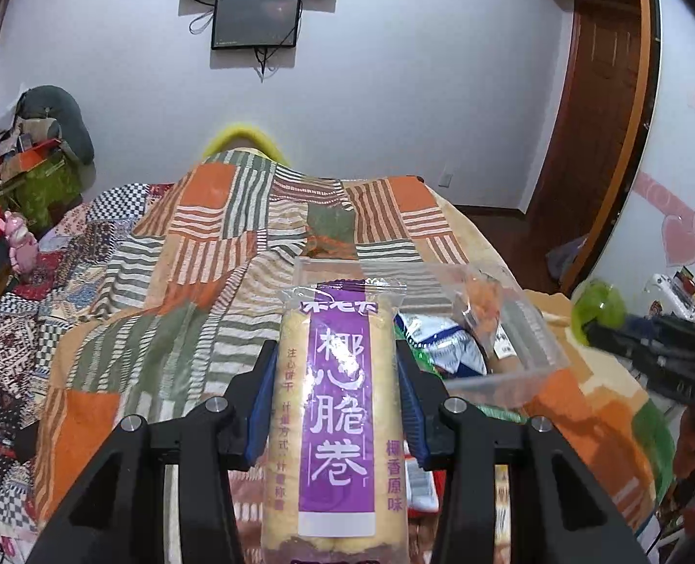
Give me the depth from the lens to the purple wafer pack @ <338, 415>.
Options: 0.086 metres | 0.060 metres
0.086 metres

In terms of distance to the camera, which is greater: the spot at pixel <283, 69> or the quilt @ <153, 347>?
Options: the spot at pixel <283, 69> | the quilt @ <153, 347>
the spot at pixel <283, 69>

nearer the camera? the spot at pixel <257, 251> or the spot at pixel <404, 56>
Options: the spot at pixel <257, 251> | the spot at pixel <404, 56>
the spot at pixel <257, 251>

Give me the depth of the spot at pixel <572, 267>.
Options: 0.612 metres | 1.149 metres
1.149 metres

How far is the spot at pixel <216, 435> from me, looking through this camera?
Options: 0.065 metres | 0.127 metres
0.065 metres

